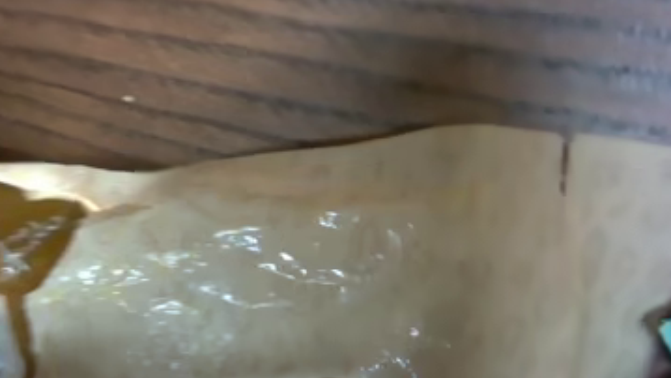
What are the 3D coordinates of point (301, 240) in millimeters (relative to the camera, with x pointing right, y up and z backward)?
(-7, -10, -117)

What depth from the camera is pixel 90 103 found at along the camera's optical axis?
0.132m

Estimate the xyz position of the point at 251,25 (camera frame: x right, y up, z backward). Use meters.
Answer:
(-0.017, 0.033, -0.124)

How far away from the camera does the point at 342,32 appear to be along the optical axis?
0.120 m

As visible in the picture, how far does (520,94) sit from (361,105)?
0.092 ft

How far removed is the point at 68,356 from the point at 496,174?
93 millimetres

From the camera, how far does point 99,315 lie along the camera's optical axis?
0.118 metres

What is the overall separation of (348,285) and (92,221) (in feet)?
0.175

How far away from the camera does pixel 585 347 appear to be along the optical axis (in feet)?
0.373

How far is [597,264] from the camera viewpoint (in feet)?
0.371

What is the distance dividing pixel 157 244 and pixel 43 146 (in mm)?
43

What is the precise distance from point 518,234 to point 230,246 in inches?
2.11

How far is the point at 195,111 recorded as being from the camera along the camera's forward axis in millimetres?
127

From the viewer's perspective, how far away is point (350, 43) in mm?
120

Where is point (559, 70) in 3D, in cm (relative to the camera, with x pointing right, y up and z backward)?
(3.8, 2.0, -11.3)

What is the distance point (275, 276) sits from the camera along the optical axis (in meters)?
0.118

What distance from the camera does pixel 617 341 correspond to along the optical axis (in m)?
0.113

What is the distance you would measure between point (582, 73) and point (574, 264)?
0.109 ft
